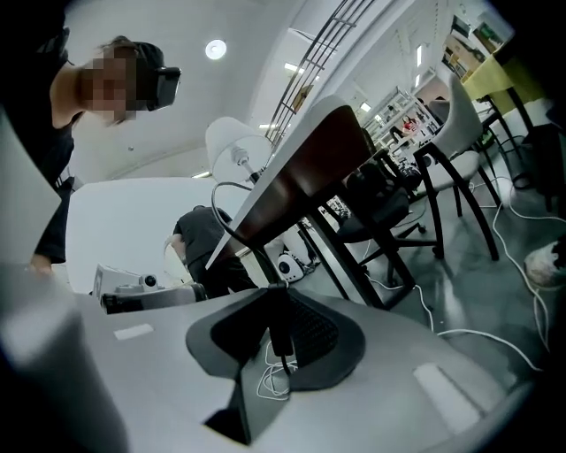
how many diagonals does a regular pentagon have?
a regular pentagon has five diagonals.
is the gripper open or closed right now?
it's hard to tell from this view whether the gripper is open or closed.
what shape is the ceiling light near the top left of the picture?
it's round.
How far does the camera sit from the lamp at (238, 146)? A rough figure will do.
roughly 38 cm
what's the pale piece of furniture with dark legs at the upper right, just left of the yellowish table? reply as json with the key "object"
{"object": "chair"}
